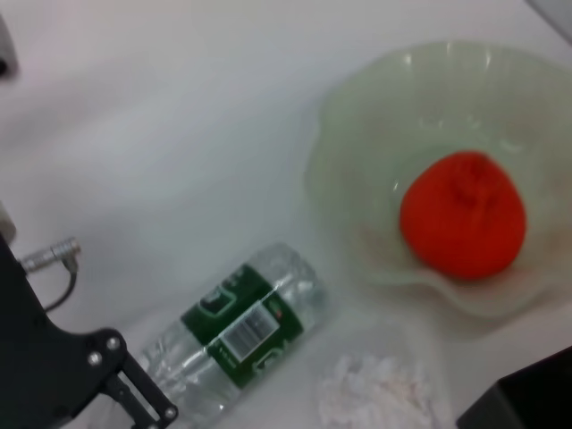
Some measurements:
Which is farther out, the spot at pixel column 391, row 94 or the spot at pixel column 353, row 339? The spot at pixel column 391, row 94
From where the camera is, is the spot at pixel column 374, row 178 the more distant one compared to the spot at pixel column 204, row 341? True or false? True
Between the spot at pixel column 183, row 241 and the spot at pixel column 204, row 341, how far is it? 11.9 centimetres
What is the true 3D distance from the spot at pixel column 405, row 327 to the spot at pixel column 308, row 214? 11.1 centimetres
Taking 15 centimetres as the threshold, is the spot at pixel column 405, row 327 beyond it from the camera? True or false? True
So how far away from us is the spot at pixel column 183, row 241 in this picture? 41.1 centimetres
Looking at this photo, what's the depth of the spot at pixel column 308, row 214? 41.3 centimetres
